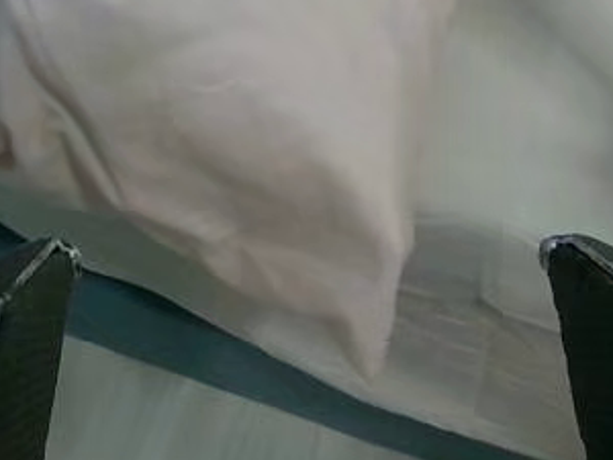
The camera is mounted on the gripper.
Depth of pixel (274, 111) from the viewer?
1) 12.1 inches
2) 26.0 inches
1
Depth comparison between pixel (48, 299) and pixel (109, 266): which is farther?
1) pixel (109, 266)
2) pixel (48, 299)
1
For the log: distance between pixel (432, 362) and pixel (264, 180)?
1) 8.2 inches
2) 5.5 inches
1
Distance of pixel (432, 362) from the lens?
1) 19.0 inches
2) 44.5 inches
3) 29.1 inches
1
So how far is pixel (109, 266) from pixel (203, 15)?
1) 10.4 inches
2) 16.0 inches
1
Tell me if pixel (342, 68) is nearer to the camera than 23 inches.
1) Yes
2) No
1
